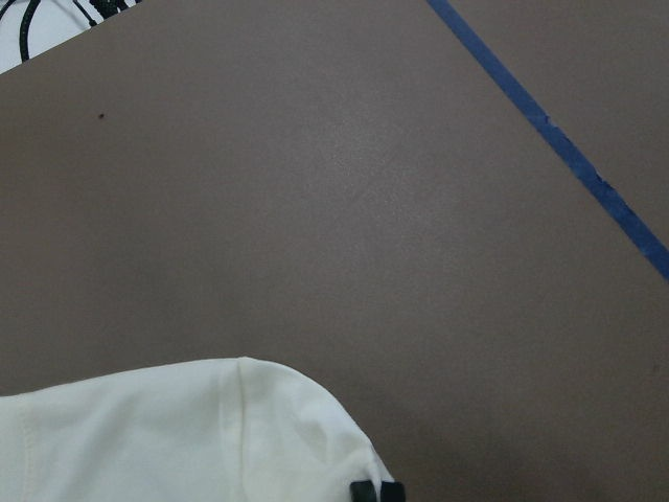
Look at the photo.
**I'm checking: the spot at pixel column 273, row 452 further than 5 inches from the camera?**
yep

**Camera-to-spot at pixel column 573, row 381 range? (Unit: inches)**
8.1 inches

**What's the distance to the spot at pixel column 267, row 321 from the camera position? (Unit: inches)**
9.3 inches

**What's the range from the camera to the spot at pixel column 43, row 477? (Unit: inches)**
8.8 inches

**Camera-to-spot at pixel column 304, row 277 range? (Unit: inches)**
9.5 inches

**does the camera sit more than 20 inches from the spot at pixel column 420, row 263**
nope

